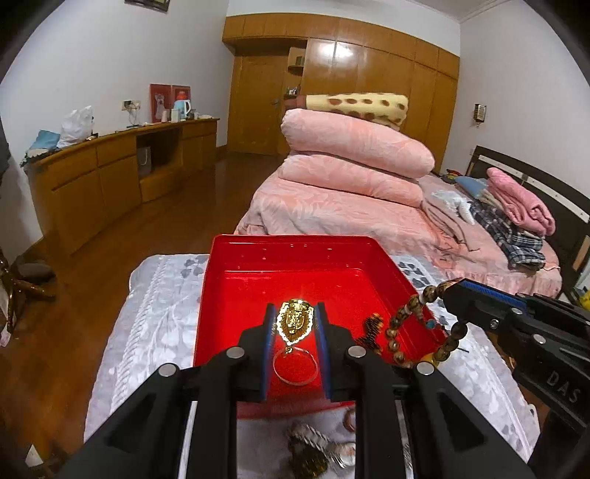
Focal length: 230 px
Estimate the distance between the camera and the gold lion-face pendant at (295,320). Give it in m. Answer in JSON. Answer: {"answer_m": 0.117}
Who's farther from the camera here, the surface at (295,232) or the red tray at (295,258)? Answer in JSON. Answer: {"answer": "surface at (295,232)"}
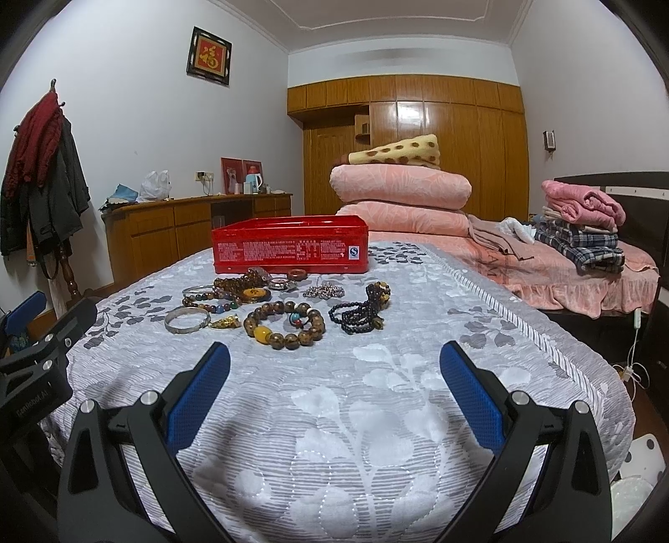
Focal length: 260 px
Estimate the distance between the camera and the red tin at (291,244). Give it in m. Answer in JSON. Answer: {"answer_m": 0.363}
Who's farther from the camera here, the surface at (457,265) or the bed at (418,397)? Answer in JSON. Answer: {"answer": "surface at (457,265)"}
